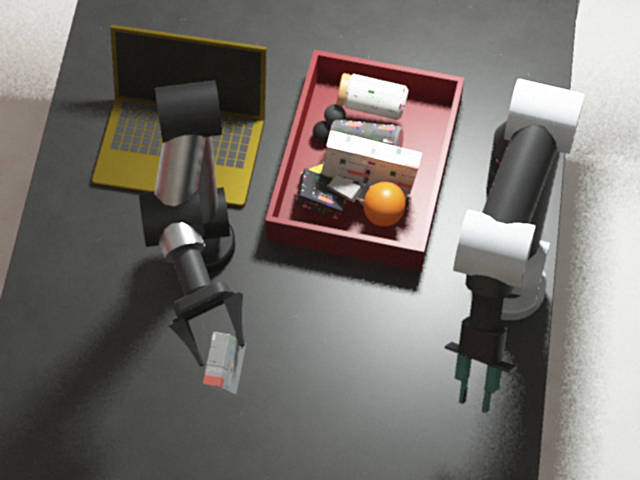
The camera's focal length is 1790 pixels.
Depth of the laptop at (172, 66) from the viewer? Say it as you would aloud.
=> Three hundred forty-six centimetres.
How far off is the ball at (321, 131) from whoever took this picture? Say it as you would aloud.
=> Three hundred forty-seven centimetres.
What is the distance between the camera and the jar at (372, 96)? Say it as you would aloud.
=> Three hundred forty-two centimetres.
